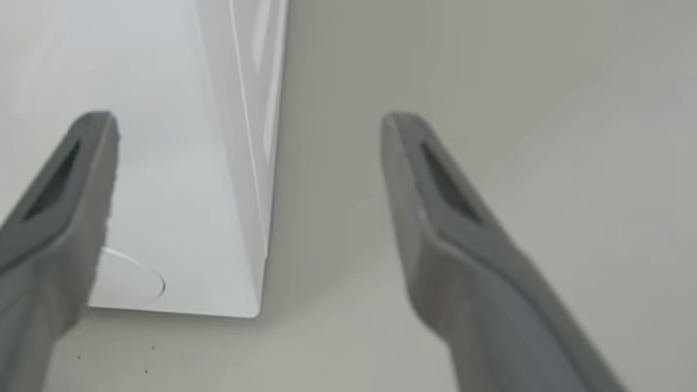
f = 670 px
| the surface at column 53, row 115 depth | 27.5 centimetres |
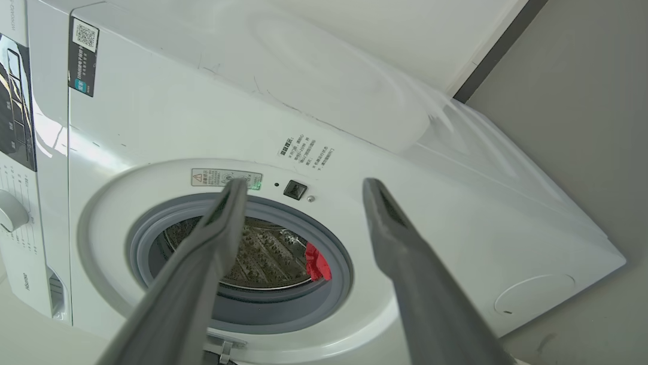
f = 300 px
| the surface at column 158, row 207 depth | 36.1 centimetres |
